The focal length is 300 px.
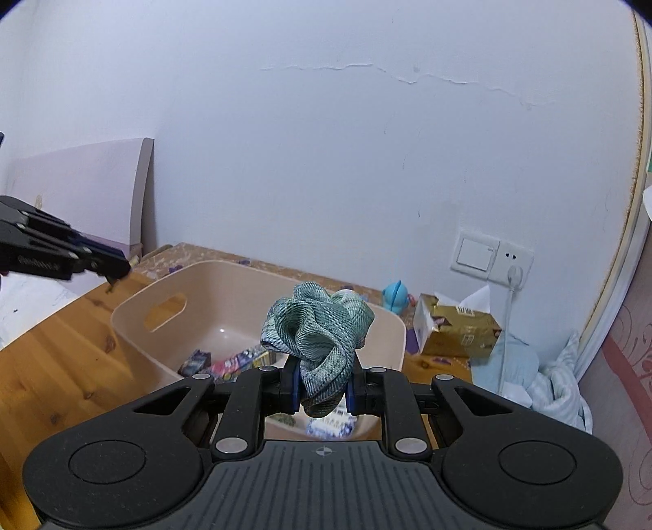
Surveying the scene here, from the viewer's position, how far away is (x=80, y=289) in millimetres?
852

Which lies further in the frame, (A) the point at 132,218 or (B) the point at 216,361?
(A) the point at 132,218

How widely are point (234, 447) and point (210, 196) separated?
2.428ft

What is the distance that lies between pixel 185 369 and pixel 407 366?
0.32m

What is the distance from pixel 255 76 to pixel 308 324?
648 mm

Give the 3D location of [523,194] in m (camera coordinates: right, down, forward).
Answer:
(0.393, -0.183, 0.483)

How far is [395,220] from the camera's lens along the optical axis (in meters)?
0.59

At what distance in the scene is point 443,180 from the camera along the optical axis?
529 mm

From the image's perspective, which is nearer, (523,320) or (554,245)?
(554,245)

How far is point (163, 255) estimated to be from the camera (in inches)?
27.37

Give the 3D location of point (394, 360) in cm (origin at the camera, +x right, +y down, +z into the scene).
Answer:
(7.7, 7.7, 31.4)

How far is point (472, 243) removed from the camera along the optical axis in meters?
0.56

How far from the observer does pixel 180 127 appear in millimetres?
641

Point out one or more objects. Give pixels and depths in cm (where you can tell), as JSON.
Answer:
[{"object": "crumpled green-and-white woven cloth", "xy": [322, 347], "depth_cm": 12.3}, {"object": "beige plastic bin", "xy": [143, 302], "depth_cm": 32.7}, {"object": "wooden table", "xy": [61, 347]}]

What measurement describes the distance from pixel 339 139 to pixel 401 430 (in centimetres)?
59.3

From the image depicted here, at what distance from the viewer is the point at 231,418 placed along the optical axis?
0.07 m

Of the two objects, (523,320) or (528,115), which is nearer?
(528,115)

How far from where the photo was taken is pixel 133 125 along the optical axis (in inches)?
26.64
